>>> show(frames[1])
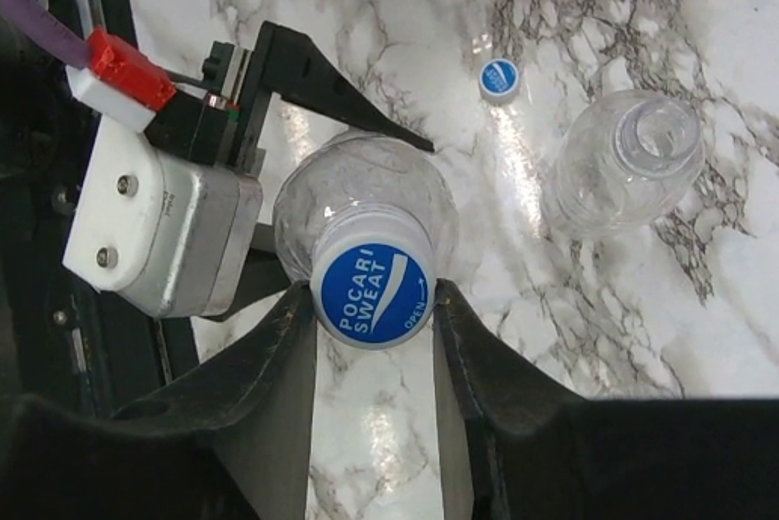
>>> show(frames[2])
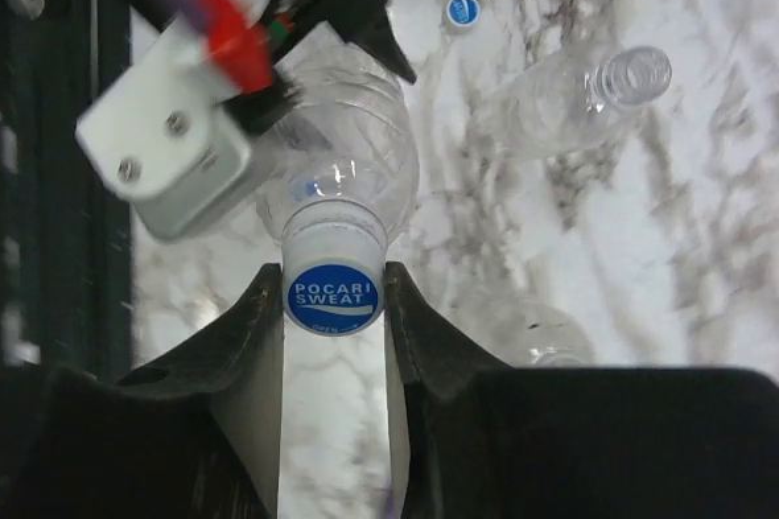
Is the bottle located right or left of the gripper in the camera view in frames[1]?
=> right
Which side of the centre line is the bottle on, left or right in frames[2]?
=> right
